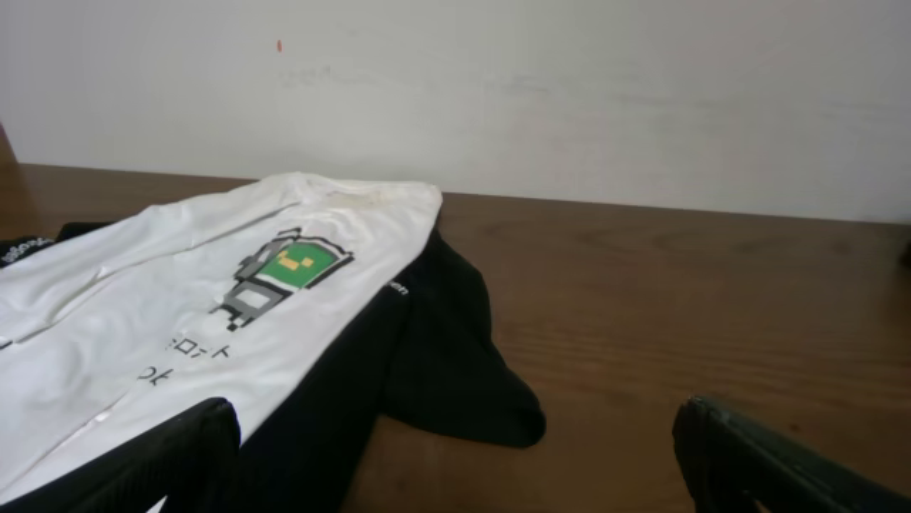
Q1. Would the hand remain short of the white fabric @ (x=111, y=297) following a 99 mm forward move along its axis?
A1. Yes.

